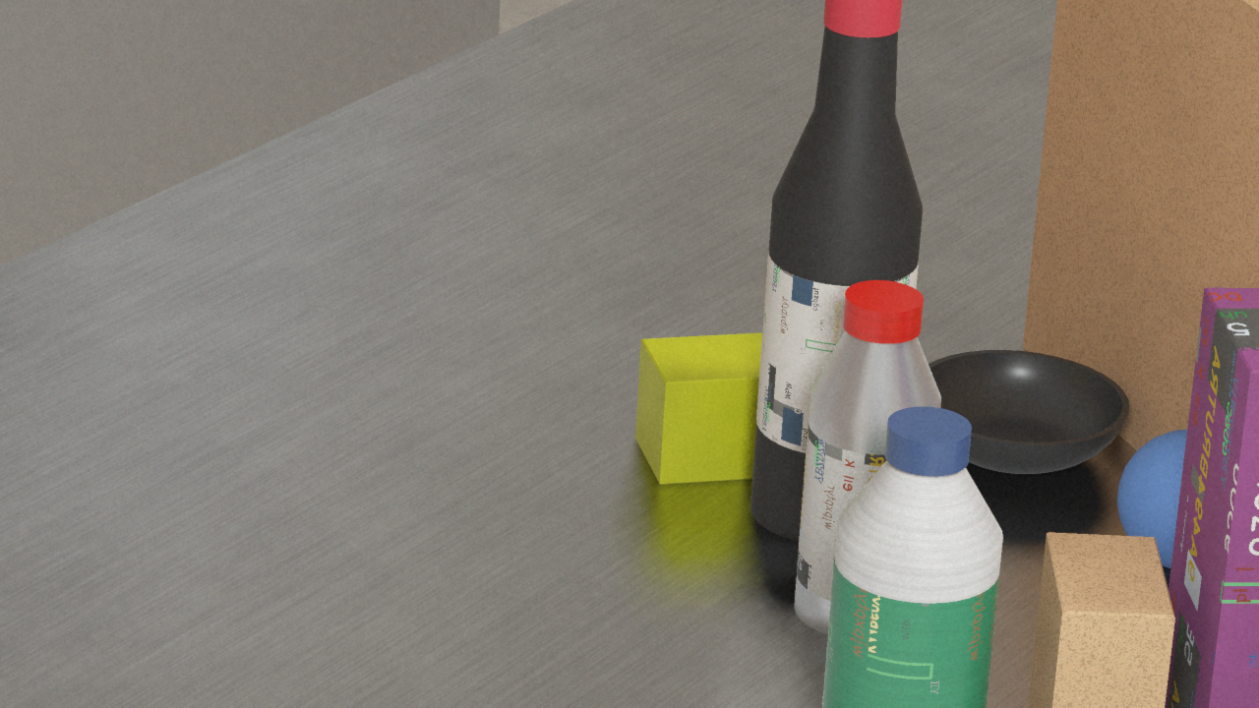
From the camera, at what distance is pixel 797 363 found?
1707mm

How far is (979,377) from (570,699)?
31.9 centimetres

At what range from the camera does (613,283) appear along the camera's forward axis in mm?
1961

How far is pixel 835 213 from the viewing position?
5.503 feet

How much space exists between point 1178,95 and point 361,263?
1.348 feet

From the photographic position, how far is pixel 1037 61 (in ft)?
7.378

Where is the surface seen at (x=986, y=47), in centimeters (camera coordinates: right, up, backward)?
(18.8, 16.2, -226.3)

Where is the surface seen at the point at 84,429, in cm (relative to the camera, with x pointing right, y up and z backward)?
(-22.9, -3.2, -179.7)

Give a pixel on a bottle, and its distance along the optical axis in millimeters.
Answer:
(830, 238), 1680 millimeters

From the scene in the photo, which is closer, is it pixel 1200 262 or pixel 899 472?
pixel 899 472

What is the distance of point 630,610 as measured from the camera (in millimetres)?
1677

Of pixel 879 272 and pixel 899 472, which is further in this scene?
pixel 879 272

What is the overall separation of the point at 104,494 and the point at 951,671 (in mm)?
394

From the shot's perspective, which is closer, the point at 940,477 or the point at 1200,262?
the point at 940,477

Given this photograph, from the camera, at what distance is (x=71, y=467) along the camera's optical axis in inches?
69.44

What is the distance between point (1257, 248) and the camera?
1.714 m

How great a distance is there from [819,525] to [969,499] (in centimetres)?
13.7

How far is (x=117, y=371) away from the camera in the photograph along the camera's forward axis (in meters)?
1.849
